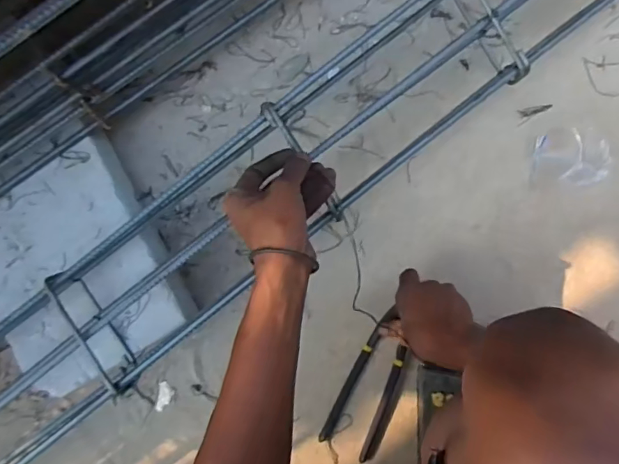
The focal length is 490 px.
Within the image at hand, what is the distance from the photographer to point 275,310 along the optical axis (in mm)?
381

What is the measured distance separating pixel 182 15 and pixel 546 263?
1.678 ft

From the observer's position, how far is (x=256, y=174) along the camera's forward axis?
0.459 metres

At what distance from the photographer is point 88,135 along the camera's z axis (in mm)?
575

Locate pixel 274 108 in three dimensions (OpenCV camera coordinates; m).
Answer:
(-0.037, -0.126, 0.493)

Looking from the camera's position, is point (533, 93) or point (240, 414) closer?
point (240, 414)

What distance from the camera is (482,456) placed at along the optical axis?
8.73 inches

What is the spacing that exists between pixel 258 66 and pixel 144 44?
191mm

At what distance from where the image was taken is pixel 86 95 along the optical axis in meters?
0.499

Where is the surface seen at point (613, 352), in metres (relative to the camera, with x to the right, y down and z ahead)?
(0.137, 0.054, 0.225)

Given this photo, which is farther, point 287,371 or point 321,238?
point 321,238

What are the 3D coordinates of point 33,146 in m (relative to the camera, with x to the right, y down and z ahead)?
(-0.312, -0.097, 0.538)

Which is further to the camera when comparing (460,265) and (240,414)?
(460,265)

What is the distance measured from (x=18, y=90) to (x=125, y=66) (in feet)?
0.359

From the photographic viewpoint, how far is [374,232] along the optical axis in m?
0.627

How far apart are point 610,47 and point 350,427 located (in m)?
0.587

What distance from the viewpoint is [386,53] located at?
0.650 metres

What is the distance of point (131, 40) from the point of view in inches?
18.63

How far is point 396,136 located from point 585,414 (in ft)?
1.582

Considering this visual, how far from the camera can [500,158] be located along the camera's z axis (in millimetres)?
622

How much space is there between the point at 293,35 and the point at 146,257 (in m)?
0.353
